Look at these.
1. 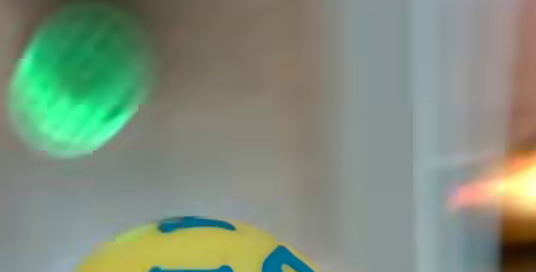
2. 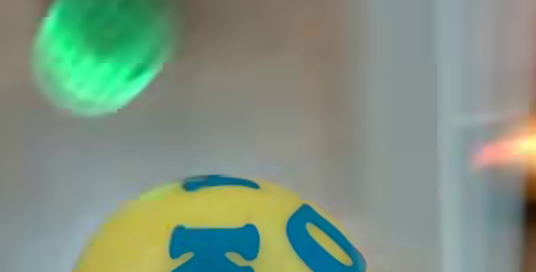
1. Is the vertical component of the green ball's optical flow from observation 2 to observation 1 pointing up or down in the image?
down
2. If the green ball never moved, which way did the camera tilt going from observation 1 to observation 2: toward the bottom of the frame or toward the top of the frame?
toward the bottom of the frame
